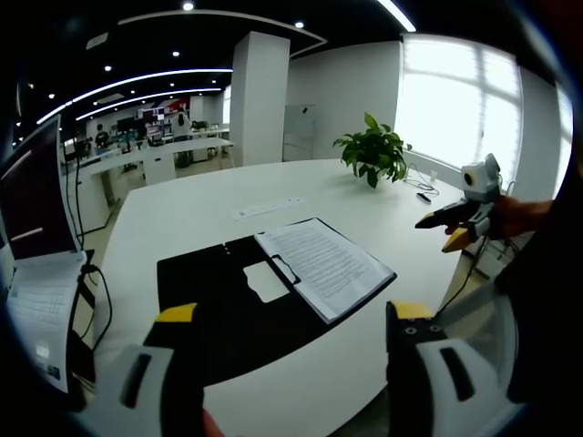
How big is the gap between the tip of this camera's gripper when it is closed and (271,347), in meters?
0.203

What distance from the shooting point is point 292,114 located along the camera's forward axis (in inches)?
130.77

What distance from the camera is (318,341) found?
26.6 centimetres

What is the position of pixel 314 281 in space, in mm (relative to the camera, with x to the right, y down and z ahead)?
(42, 128, 374)

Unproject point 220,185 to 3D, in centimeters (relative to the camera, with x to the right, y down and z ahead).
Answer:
(-34.6, -15.8, 85.4)

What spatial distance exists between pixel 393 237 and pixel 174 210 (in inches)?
30.21

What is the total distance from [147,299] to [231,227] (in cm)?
32.5

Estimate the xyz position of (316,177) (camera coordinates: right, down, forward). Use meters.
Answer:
(0.125, -0.231, 1.045)

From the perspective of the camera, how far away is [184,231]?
0.508 meters

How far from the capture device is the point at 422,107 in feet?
5.708

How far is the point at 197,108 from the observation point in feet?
19.953

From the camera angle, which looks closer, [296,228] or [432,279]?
[432,279]

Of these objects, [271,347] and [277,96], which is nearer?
[271,347]

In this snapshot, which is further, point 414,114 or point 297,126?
point 297,126

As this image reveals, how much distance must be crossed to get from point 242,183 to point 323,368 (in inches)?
32.42

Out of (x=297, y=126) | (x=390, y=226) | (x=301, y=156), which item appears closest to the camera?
(x=390, y=226)

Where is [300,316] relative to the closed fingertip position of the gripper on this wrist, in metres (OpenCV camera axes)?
(0.007, 0.115, 0.195)

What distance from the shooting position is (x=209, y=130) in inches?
184.05

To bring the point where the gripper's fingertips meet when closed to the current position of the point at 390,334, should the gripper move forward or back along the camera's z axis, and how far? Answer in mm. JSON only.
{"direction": "back", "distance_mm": 43}

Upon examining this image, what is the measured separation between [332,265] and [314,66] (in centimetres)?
375.2

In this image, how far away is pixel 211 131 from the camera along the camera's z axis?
4622mm

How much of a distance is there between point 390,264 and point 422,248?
0.167m

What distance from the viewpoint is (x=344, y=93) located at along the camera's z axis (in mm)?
2500

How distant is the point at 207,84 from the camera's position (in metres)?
5.341

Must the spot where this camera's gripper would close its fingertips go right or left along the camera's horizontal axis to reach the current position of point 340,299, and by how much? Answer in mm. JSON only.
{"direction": "right", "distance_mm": 84}

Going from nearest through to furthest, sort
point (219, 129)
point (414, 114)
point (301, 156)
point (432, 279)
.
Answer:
point (432, 279), point (414, 114), point (301, 156), point (219, 129)

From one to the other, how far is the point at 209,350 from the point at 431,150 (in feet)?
8.876
